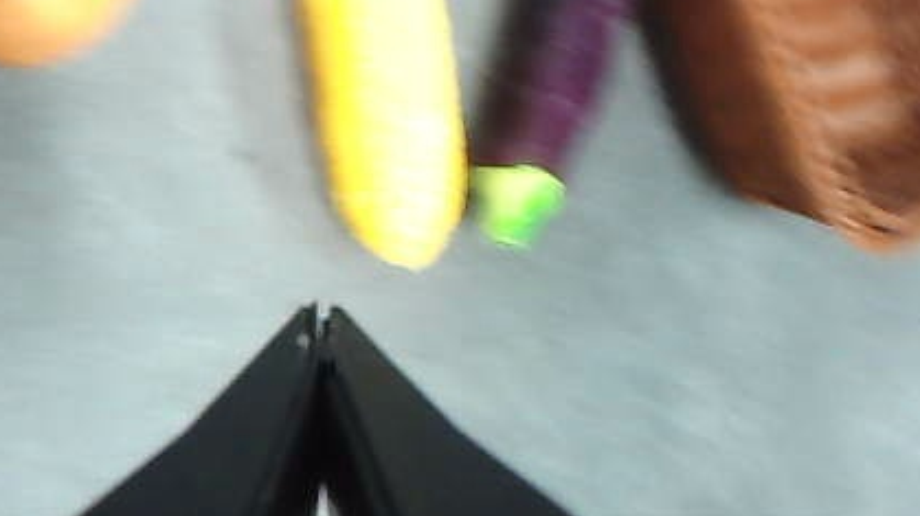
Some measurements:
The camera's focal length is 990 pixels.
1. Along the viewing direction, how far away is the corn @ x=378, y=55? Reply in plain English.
299 millimetres from the camera.
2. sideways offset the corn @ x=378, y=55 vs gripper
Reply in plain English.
Around 18 millimetres to the right.
